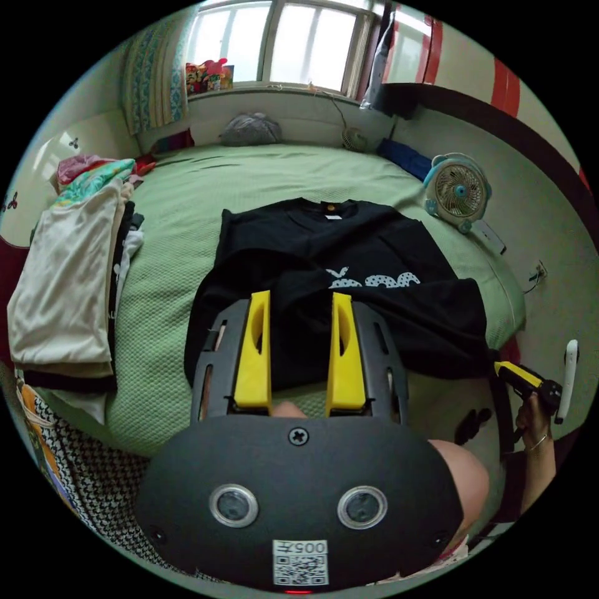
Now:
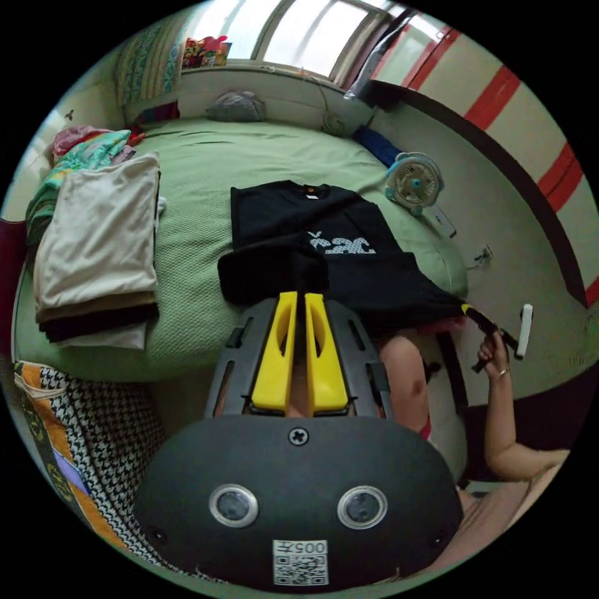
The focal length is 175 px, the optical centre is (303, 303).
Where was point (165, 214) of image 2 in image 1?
[140, 254]
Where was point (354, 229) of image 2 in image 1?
[396, 260]
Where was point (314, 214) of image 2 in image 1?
[336, 241]
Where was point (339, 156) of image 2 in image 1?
[365, 170]
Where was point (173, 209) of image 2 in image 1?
[149, 247]
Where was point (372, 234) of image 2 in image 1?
[422, 265]
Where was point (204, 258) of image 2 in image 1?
[169, 318]
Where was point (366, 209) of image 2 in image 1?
[409, 229]
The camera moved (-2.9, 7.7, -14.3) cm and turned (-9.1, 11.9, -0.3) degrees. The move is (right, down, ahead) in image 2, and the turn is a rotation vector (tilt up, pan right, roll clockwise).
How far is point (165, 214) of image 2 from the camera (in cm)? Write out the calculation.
In image 1: (140, 254)
Lens distortion: too large to triangulate
Depth by eye ~ 29.0 cm
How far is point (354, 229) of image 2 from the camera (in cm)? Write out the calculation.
In image 1: (396, 260)
Lens distortion: too large to triangulate
Depth by eye ~ 45.1 cm
